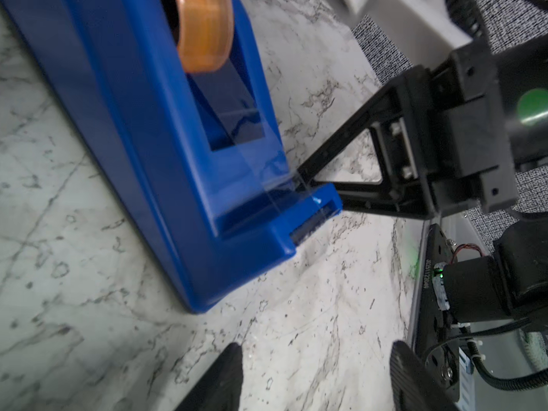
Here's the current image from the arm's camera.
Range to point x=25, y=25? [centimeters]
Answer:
10.8 centimeters
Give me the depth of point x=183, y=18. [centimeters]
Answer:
8.2 centimeters
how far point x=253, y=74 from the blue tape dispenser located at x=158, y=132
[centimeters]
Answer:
4.3 centimeters
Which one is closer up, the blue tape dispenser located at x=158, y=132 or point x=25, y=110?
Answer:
the blue tape dispenser located at x=158, y=132
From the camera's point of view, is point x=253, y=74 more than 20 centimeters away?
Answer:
no
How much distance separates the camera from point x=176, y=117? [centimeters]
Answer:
8.4 centimeters
